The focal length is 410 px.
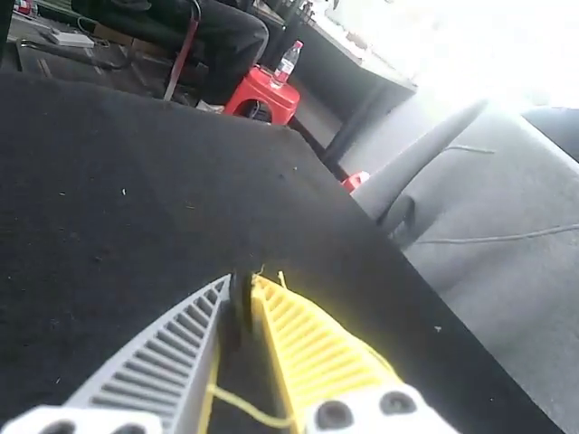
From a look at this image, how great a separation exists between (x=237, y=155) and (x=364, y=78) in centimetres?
211.6

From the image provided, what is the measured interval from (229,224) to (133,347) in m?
0.287

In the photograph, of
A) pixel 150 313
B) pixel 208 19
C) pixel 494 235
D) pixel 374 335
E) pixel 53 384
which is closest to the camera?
pixel 53 384

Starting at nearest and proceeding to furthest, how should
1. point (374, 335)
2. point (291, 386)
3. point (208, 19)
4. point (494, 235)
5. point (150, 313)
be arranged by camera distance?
point (291, 386), point (150, 313), point (374, 335), point (494, 235), point (208, 19)

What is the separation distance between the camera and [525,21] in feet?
6.404

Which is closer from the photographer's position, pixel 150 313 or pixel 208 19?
pixel 150 313

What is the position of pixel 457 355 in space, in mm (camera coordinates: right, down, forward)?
(179, 144, 416)

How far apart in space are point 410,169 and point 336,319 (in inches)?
14.25

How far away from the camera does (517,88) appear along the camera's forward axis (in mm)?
1988

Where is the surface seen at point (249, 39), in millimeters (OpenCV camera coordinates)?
(-158, -914, 2171)

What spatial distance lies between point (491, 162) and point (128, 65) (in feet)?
6.984

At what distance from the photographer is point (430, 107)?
7.439 feet

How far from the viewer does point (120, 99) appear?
0.438 metres

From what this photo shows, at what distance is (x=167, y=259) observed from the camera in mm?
309

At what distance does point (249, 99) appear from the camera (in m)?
2.289

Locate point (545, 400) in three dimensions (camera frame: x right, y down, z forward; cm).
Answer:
(33.1, 23.3, 50.9)

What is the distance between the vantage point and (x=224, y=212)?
1.280ft

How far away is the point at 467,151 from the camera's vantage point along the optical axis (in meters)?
0.580

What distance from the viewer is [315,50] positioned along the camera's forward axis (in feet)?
8.494

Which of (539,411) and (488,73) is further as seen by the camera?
(488,73)

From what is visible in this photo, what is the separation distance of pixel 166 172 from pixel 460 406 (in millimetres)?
338

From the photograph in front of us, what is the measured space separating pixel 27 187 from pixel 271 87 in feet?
6.888
